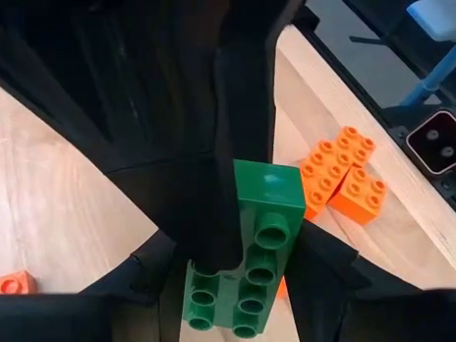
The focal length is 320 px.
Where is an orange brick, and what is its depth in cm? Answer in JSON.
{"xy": [358, 198], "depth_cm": 23.4}
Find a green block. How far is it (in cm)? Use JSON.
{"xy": [231, 295], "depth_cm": 10.5}
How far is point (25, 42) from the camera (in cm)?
5.7
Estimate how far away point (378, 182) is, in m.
0.242
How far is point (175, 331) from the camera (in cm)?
8.5
